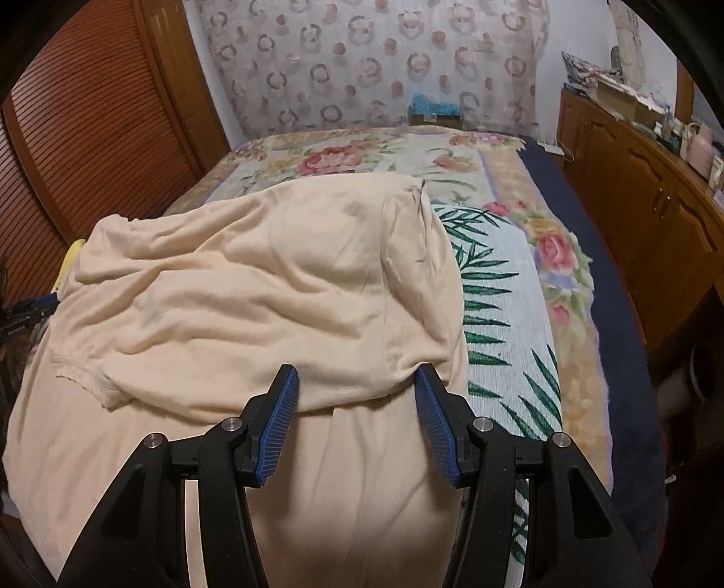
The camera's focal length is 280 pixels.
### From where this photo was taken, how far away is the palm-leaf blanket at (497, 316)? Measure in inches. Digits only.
5.5

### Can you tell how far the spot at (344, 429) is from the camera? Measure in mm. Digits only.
113

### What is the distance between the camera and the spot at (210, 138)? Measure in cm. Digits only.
162.1

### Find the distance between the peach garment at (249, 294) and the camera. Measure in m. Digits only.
0.157

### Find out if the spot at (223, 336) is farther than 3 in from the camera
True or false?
True.

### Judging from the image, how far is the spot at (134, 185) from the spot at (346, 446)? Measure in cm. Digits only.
121.8

